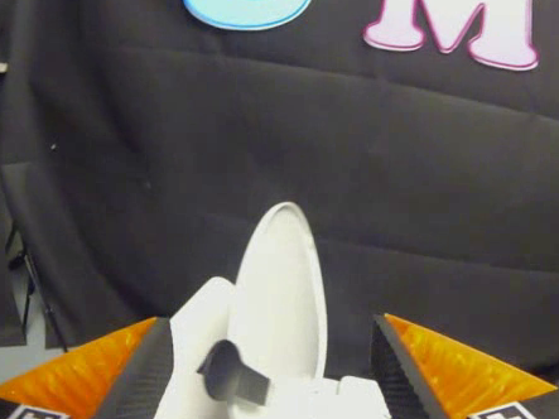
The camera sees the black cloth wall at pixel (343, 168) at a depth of 34.9 in.
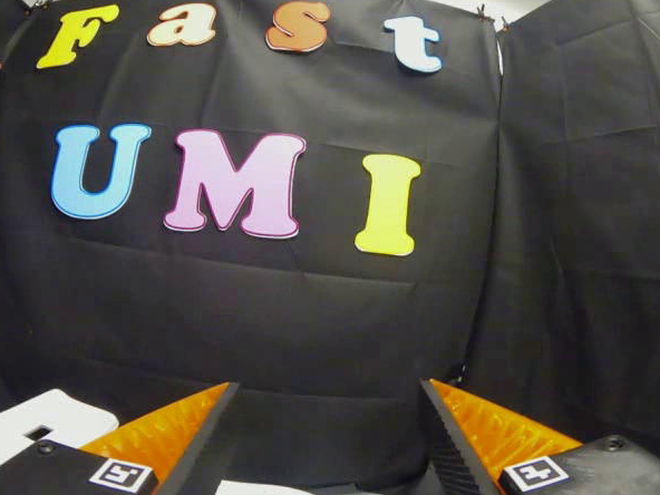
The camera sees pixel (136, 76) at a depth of 34.1 in.
